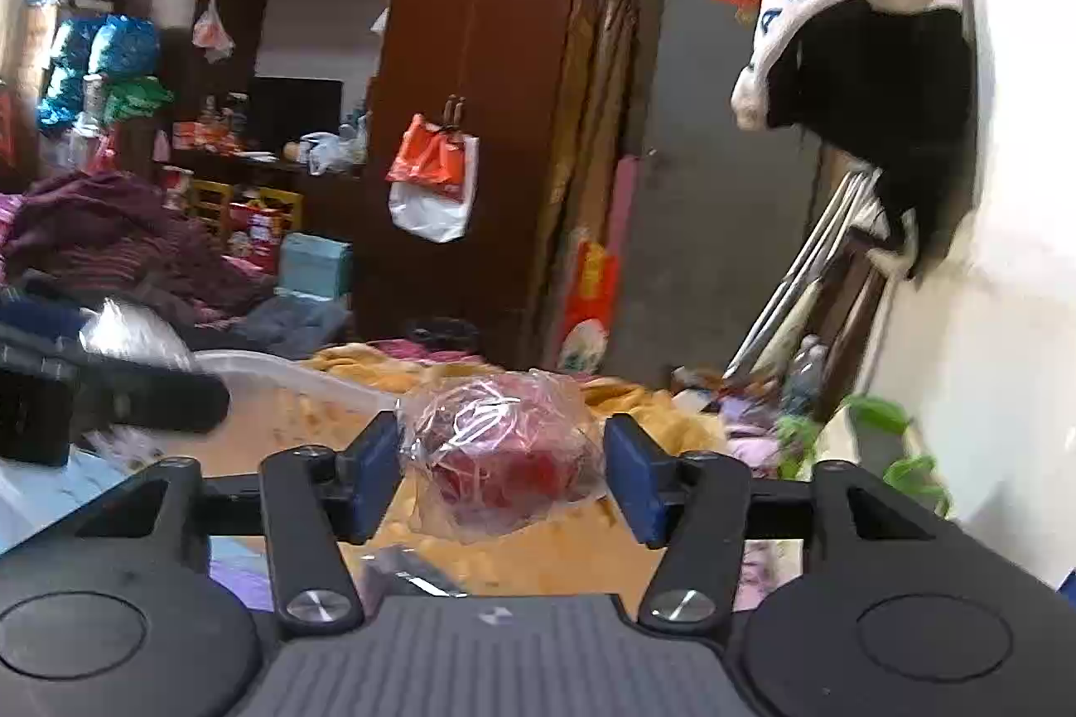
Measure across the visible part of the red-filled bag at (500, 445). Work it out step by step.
True size ≈ 3.6 cm
Edge pixels: (487, 375), (516, 530)
Size in the image = √((516 − 487)² + (530 − 375)²) = 158 px
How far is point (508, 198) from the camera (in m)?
2.392
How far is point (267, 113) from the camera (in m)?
2.925
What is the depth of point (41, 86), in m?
2.583
